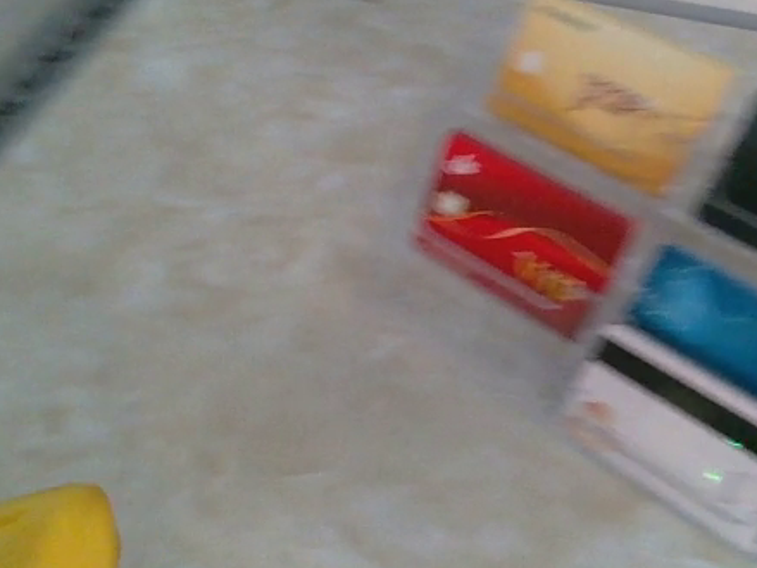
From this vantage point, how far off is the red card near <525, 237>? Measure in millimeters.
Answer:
Around 268 mm
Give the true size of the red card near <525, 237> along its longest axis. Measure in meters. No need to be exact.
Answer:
Around 0.08 m
